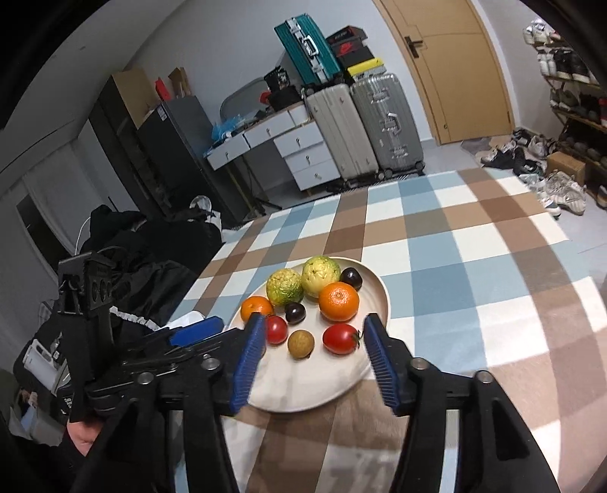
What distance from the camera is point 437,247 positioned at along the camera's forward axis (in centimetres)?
27.8

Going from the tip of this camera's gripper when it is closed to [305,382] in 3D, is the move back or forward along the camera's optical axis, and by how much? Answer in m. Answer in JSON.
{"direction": "forward", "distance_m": 0.084}

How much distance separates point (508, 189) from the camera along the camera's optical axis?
0.942 feet

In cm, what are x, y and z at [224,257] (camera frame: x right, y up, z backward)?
(-22.7, 1.3, -55.8)

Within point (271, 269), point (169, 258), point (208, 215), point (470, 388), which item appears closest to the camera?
point (470, 388)

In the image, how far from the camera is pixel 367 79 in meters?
1.325

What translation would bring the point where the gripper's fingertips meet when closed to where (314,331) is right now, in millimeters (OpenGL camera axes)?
(-1, -43, -131)

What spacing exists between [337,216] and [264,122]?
1.618m

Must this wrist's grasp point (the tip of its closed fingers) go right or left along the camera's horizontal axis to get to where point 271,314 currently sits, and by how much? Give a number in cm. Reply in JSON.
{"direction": "left", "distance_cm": 5.6}

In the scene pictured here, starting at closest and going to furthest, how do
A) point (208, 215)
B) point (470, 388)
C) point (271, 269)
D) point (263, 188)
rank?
1. point (470, 388)
2. point (271, 269)
3. point (208, 215)
4. point (263, 188)

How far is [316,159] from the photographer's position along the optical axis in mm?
1816

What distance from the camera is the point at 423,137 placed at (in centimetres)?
201.2

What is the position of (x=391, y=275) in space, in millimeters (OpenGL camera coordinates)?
(96, -15, -279)

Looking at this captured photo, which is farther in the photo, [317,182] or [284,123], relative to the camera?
[317,182]

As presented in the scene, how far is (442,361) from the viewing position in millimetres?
171

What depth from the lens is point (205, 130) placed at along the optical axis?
6.446ft

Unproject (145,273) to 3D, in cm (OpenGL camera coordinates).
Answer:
(-54.7, -3.6, -60.9)

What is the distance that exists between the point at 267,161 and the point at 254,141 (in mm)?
538

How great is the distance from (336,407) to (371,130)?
1.920 meters

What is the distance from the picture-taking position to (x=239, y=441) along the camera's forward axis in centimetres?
18.1

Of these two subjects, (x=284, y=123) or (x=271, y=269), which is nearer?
(x=271, y=269)

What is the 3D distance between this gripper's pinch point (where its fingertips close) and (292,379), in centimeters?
12.8

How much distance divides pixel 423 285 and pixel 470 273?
0.060 m

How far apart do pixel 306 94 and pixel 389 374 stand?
193.3 cm

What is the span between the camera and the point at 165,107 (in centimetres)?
150.5

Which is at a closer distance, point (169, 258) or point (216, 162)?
point (169, 258)

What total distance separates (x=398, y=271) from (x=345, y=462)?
222mm
